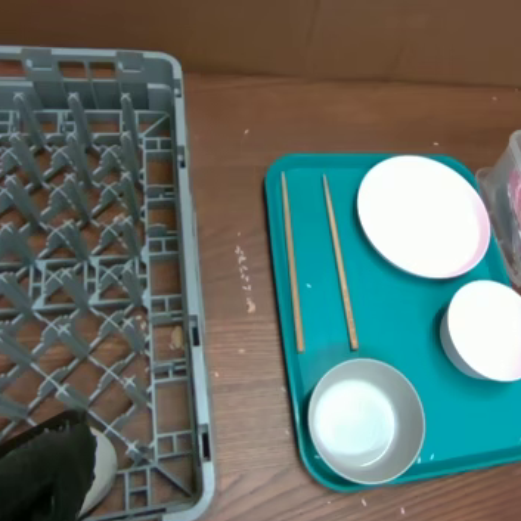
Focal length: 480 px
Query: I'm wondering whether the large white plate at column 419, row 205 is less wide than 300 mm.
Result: yes
